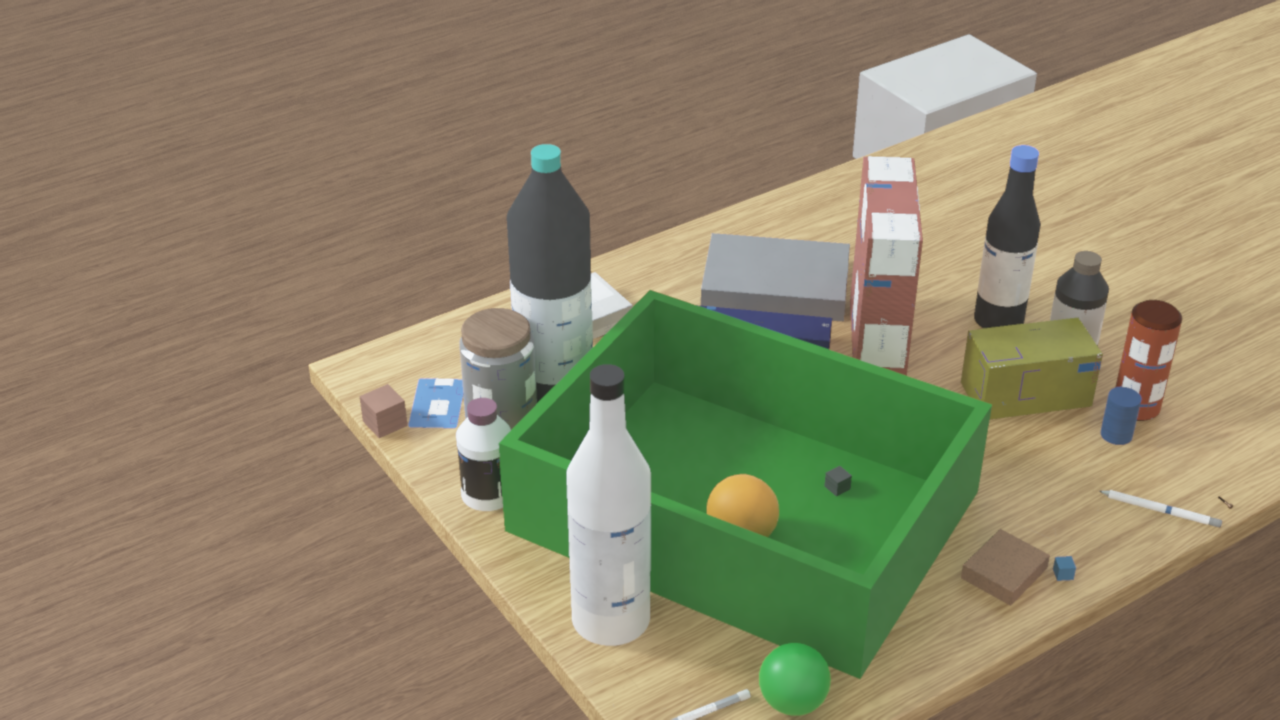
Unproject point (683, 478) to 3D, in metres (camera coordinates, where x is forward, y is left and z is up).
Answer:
(1.832, -0.046, -0.126)

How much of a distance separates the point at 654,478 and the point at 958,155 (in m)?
0.78

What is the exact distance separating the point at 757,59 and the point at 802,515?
8.104ft

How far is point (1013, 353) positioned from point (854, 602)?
449 millimetres

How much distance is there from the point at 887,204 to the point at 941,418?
258 millimetres

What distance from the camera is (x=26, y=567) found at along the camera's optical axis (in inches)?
108.58

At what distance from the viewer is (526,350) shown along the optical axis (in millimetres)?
1820

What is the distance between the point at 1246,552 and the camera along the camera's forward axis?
9.125ft

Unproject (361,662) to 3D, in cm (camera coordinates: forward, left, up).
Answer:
(259.8, 42.0, -45.6)

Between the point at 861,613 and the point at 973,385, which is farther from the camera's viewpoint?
the point at 973,385

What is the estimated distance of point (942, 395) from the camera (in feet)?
5.76

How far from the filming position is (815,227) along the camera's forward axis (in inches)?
87.25

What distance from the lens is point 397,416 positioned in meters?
1.89

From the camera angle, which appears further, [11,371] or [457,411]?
[11,371]

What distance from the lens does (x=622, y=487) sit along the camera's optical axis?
1.53 metres

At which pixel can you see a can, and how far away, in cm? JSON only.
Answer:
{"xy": [1149, 353], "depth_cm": 184.9}

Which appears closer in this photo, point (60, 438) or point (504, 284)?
point (60, 438)

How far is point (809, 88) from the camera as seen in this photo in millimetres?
3983
